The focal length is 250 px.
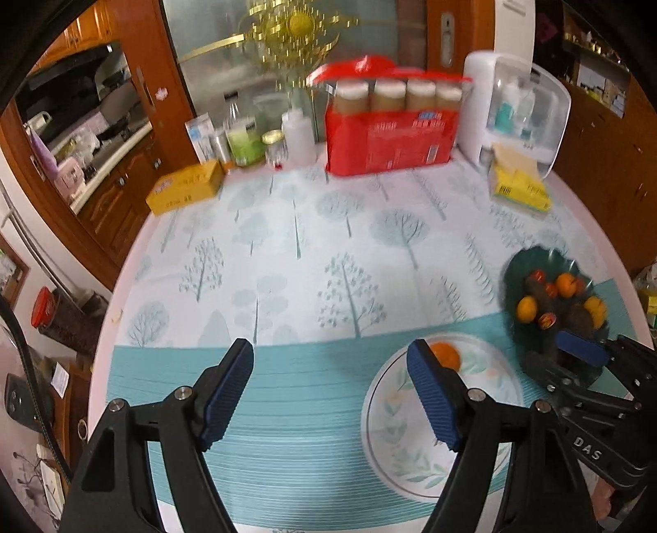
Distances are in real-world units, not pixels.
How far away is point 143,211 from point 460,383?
1755 mm

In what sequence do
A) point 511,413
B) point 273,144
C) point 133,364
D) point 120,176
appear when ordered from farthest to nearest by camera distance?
point 120,176, point 273,144, point 133,364, point 511,413

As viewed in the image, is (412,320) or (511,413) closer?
(511,413)

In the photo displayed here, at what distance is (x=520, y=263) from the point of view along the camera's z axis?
0.294 metres

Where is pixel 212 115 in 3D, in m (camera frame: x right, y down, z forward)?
(-0.288, -0.409, 0.488)

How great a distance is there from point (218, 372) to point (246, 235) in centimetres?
34.9

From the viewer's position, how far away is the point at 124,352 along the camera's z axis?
29.5cm

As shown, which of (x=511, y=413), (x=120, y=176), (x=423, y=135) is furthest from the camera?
(x=120, y=176)

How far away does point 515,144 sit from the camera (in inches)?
14.14

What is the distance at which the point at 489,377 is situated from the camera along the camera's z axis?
23.6 cm

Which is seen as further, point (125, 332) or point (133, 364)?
point (125, 332)

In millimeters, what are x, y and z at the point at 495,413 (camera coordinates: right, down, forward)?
(55, 45, 60)

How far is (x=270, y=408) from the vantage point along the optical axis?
248 millimetres

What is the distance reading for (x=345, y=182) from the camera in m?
0.462

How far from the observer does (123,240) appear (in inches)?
41.85

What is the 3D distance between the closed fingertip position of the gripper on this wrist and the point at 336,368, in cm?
15.4

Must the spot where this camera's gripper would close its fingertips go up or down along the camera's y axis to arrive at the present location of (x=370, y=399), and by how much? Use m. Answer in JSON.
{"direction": "down", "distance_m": 0.096}

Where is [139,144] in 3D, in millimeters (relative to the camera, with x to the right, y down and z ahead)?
(-1240, -881, 1152)

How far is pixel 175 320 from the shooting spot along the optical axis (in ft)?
1.057

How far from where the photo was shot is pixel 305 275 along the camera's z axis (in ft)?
1.135

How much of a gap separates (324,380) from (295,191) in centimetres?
34.5

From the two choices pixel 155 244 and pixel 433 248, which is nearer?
pixel 433 248

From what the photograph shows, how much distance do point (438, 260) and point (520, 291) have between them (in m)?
0.135

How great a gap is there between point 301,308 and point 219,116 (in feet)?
1.748

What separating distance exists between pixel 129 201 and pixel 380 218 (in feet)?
4.891

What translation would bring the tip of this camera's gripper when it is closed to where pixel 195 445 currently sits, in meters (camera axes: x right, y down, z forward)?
(-0.037, 0.013, -0.078)

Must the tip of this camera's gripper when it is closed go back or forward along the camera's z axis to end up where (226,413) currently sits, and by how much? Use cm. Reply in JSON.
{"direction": "back", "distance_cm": 5.2}
